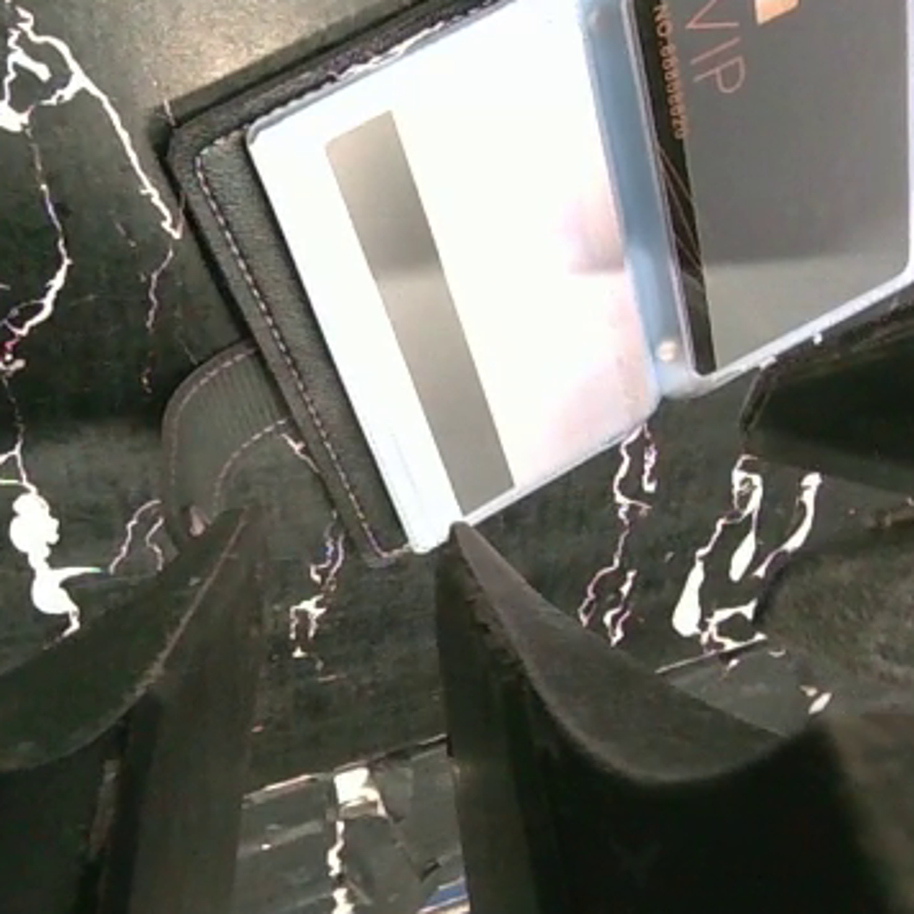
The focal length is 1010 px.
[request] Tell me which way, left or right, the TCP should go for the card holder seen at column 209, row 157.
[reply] Left
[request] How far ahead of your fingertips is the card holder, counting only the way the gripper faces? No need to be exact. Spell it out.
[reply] Five centimetres
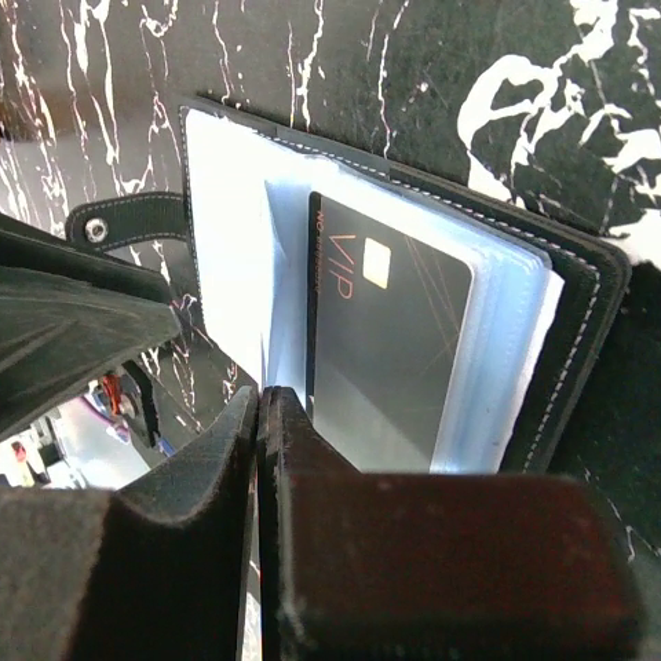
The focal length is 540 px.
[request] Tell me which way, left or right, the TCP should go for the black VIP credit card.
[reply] Right
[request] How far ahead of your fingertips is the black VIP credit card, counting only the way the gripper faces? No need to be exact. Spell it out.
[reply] One centimetre
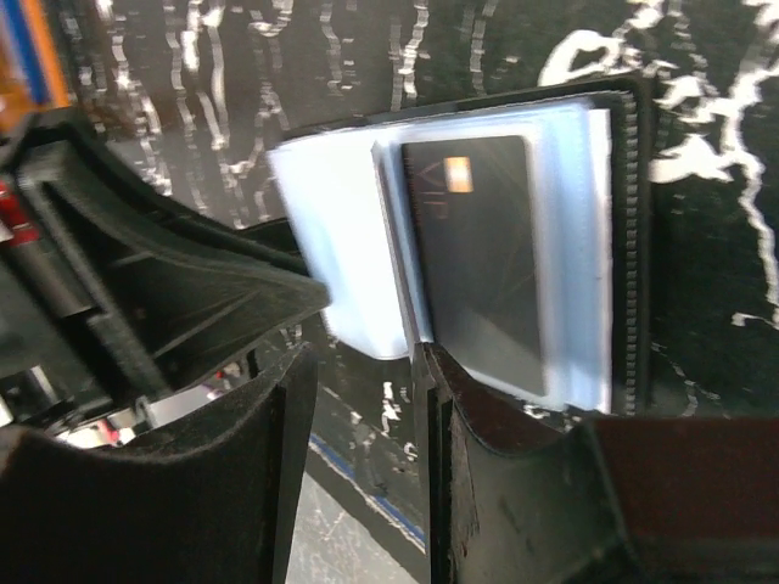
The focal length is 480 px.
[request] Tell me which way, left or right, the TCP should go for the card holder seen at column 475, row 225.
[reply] Right
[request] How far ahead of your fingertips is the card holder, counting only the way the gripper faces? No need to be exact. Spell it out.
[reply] Three centimetres
